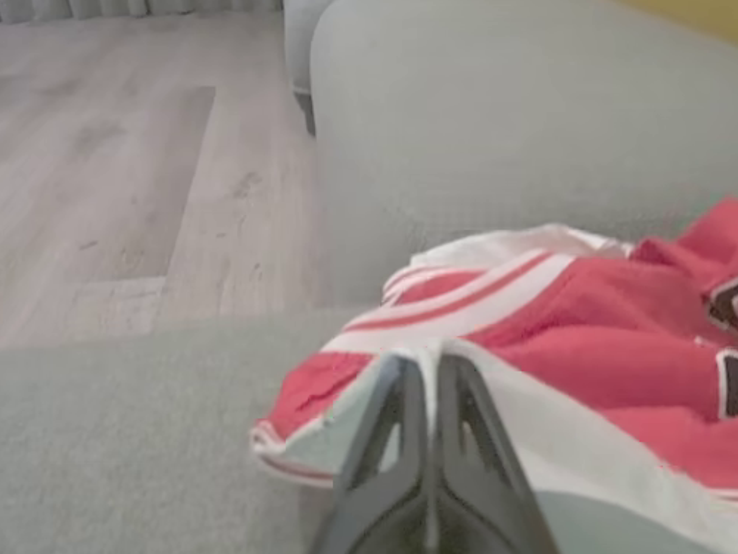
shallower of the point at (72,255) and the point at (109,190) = The point at (72,255).
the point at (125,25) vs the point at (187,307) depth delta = 202 centimetres.
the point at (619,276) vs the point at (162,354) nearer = The point at (619,276).
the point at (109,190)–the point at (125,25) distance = 188 centimetres.
